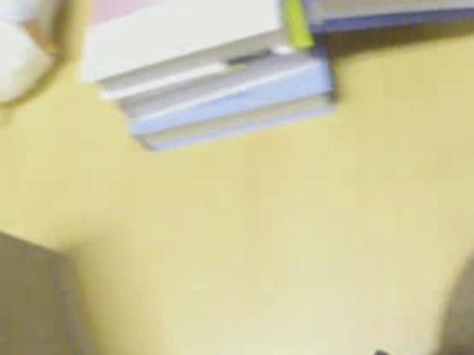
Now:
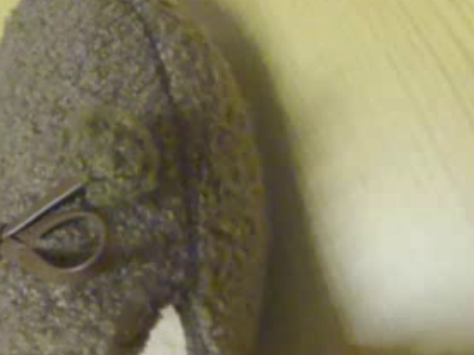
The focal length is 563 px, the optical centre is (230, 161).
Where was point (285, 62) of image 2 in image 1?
out of view
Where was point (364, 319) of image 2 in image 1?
out of view
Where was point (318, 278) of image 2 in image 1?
out of view
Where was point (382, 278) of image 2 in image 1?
out of view
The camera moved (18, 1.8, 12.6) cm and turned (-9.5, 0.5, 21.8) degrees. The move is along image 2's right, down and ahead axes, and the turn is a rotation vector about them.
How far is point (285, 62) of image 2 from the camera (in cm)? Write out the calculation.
In image 1: out of view, so can't triangulate
Depth by eye ≈ 18.6 cm
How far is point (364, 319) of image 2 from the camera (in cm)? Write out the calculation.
In image 1: out of view, so can't triangulate
Depth by eye ≈ 16.2 cm
